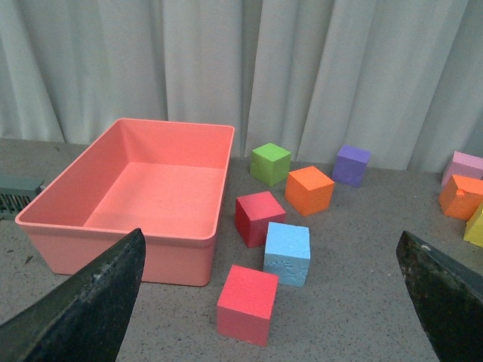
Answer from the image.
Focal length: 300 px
jaw alignment to the bright red foam cube located at (247, 298) (cm; use signs: + is right and down):
-0.3, 21.0
TCP to the bright red foam cube located at (247, 298) along tool axis (cm):
14.8
